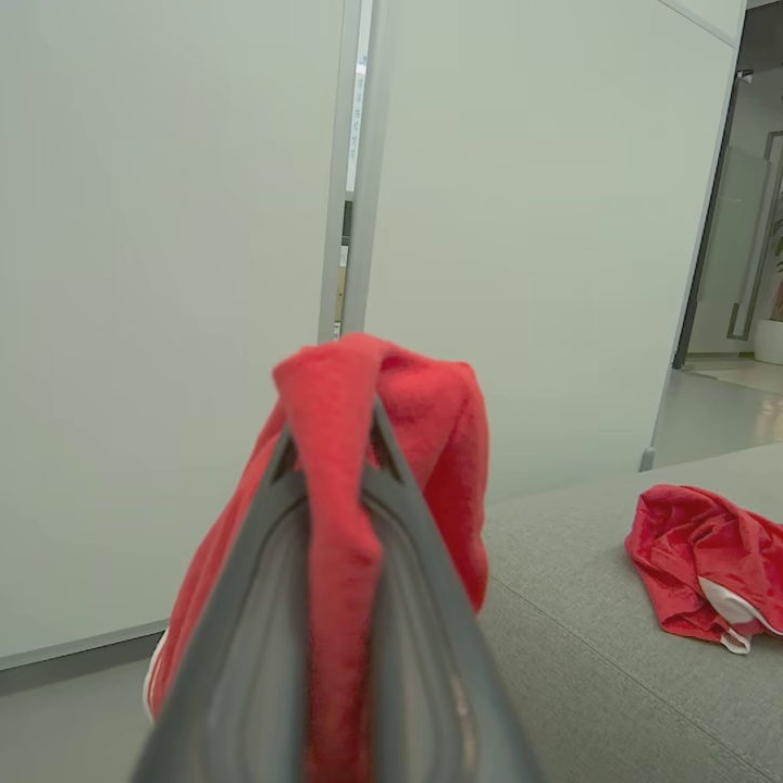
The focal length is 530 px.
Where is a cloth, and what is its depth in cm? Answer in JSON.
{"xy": [733, 578], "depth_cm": 44.6}
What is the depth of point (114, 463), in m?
0.73
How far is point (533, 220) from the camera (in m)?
1.01
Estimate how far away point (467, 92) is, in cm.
87.1
